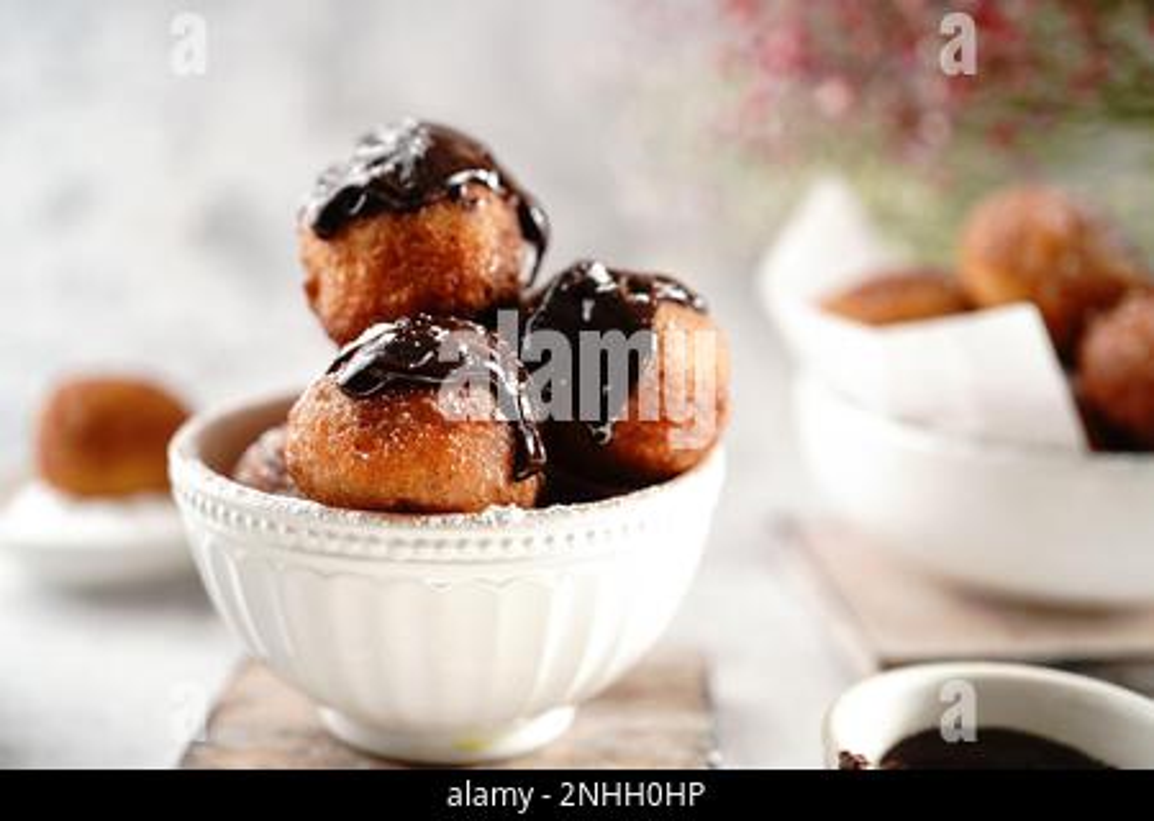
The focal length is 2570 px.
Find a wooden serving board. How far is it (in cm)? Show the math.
Position in the image: (596, 735)
Endpoints: (191, 745), (709, 719)
Size in the image = √((709 − 191)² + (745 − 719)²) = 519 px
Real size ≈ 11.5 cm
Depth = focal length × real size / size in the image = 2570 × 11.5 / 519 = 56.9 cm
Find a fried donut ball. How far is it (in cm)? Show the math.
Position in the image: (416, 427)
Endpoints: (288, 429), (534, 424)
Size in the image = √((534 − 288)² + (429 − 424)²) = 246 px
Real size ≈ 4.8 cm
Depth = focal length × real size / size in the image = 2570 × 4.8 / 246 = 50.1 cm
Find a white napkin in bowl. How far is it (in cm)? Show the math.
Position in the image: (921, 352)
Endpoints: (770, 250), (1088, 447)
Size in the image = √((1088 − 770)² + (447 − 250)²) = 374 px
Real size ≈ 9.4 cm
Depth = focal length × real size / size in the image = 2570 × 9.4 / 374 = 64.6 cm
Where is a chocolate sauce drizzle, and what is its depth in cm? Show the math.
Position in the image: (416, 180)
Endpoints: (321, 175), (534, 198)
Size in the image = √((534 − 321)² + (198 − 175)²) = 214 px
Real size ≈ 4.3 cm
Depth = focal length × real size / size in the image = 2570 × 4.3 / 214 = 51.6 cm
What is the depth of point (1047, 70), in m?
0.695
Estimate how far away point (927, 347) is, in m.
0.640
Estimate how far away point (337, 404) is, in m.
0.501
